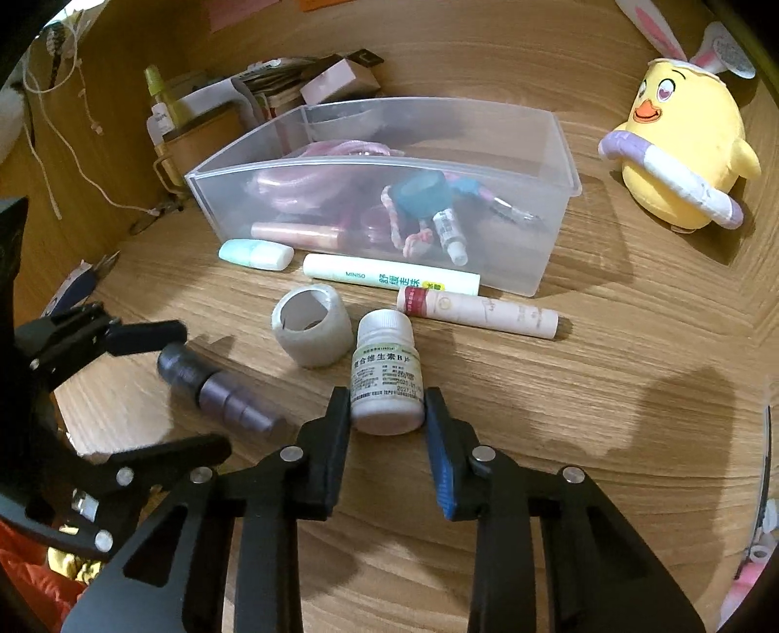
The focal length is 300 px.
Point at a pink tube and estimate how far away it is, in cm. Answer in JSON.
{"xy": [477, 311], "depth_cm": 14.3}
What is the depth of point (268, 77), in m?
0.238
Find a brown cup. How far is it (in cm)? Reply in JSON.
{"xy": [204, 141], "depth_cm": 22.5}
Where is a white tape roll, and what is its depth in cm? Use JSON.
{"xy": [311, 331], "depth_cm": 13.3}
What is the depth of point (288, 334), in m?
0.134
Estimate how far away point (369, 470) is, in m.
0.116
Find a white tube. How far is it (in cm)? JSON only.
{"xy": [389, 280], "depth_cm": 16.7}
